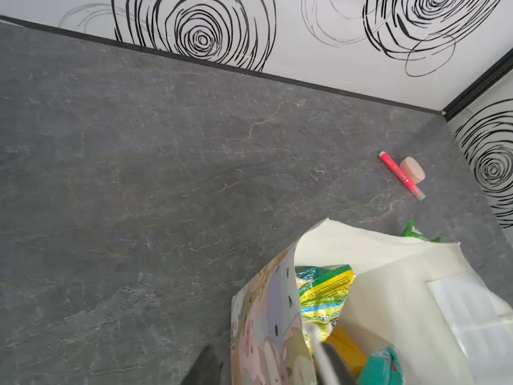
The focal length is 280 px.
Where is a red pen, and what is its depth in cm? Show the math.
Pixel: (392, 164)
Opposite edges: (380, 152), (423, 199)
Apparent size = √((423 − 380)² + (199 − 152)²) = 64 px
True size ≈ 13.5 cm
Depth = focal length × true size ÷ apparent size = 280 × 13.5 ÷ 64 = 59.1 cm
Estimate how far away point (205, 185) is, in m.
0.458
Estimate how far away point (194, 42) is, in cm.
59.0
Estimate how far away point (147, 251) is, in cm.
38.2
